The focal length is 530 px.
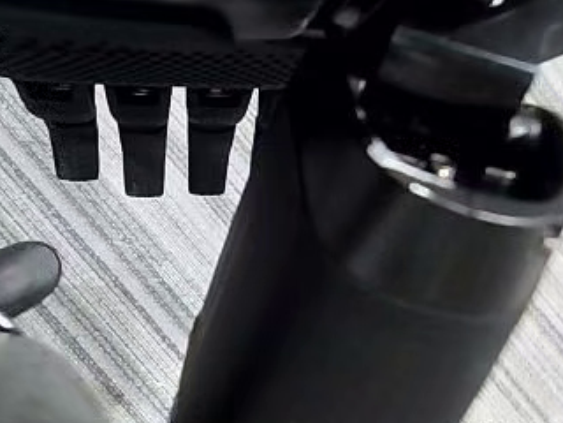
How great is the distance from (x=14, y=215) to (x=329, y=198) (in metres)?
0.58

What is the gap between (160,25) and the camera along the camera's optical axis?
0.06 m

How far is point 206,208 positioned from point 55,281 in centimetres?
19.0

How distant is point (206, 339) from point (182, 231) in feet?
1.77

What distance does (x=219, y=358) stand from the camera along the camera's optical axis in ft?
0.23

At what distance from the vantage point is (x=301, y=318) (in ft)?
0.20

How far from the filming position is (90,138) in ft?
0.50

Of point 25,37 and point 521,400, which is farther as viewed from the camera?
point 521,400

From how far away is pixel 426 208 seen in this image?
0.06 metres

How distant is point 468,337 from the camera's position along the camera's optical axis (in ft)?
0.20

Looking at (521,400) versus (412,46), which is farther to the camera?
(521,400)

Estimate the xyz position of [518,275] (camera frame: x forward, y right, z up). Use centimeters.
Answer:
(6.1, 2.4, -0.7)

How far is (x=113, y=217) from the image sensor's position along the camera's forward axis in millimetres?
580

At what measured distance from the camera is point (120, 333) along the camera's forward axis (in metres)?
0.58

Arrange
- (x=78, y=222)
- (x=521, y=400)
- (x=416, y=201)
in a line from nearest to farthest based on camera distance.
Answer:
(x=416, y=201) → (x=78, y=222) → (x=521, y=400)

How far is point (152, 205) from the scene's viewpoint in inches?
23.75

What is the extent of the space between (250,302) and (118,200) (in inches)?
21.92

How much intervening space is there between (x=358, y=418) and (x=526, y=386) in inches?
30.72

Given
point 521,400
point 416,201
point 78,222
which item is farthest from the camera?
point 521,400

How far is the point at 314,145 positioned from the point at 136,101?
7.9 centimetres

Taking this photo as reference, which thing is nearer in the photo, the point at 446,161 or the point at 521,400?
the point at 446,161

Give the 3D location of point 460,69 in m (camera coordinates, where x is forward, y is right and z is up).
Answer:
(0.061, 0.019, 0.016)

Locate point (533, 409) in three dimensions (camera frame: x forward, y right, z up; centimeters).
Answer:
(76.0, 32.0, -25.4)
